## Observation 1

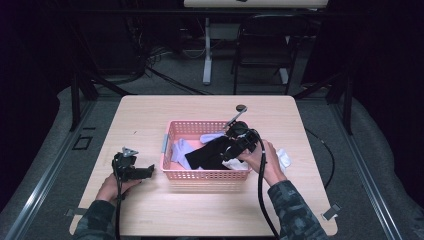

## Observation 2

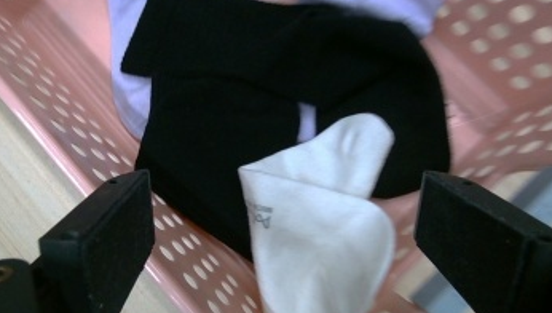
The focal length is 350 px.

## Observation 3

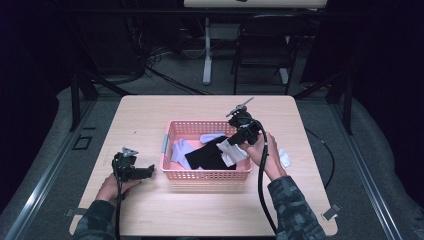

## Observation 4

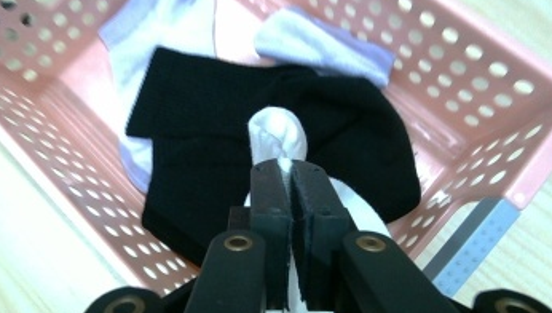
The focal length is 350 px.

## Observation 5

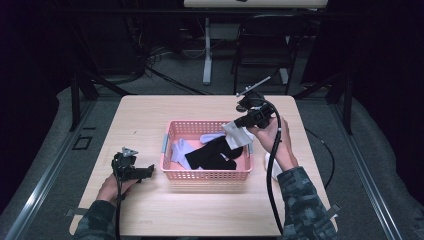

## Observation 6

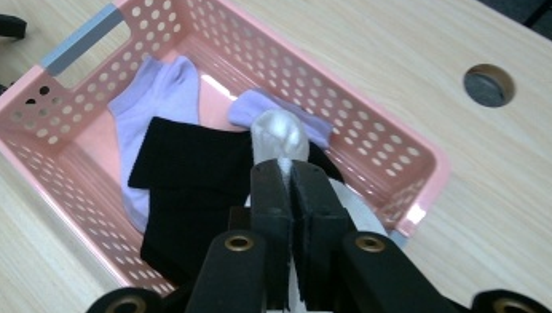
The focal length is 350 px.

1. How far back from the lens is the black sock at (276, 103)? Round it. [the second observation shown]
8 inches
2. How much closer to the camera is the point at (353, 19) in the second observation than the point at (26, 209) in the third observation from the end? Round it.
2 inches
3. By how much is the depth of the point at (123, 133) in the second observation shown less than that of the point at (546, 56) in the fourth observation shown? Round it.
2 inches
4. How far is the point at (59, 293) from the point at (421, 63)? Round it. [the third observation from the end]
11 inches
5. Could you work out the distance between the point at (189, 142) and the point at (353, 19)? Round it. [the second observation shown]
4 inches
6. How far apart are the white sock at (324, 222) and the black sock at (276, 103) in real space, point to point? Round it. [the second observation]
3 inches
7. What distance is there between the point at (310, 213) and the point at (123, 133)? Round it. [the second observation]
5 inches
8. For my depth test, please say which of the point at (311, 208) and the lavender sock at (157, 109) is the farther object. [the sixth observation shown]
the lavender sock at (157, 109)
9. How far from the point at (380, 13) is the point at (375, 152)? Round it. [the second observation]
3 inches
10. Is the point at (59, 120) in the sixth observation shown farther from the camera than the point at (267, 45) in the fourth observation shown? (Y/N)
Y
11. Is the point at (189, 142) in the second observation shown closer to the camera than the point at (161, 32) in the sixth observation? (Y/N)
Y
